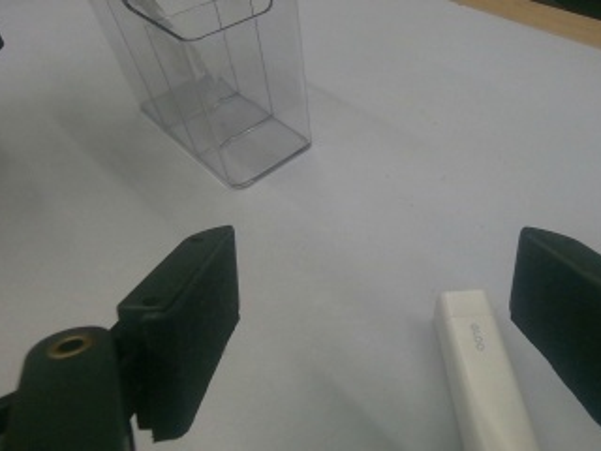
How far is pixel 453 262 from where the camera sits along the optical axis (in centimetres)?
18.9

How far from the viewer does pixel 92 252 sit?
8.50 inches

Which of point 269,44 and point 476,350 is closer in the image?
point 476,350

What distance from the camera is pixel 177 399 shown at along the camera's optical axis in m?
0.069

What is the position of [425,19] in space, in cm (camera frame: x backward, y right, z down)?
(-35.5, 11.2, -18.4)

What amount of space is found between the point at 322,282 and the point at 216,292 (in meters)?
0.110

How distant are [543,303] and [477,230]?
0.123m

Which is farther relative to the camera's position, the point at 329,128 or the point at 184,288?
the point at 329,128

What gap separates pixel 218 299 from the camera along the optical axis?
0.084 metres

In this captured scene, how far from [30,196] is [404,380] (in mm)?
232

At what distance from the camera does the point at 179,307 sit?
0.067 metres

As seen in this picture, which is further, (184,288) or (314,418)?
(314,418)

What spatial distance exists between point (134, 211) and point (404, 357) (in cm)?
16.3

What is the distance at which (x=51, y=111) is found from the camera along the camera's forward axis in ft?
1.012

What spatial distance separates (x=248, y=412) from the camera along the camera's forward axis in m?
0.155

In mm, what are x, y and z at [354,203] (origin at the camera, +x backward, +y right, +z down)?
(-220, 29, -12)

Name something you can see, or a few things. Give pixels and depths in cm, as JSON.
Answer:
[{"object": "white flat stick", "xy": [481, 382], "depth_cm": 13.2}]

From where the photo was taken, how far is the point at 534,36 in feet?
1.053
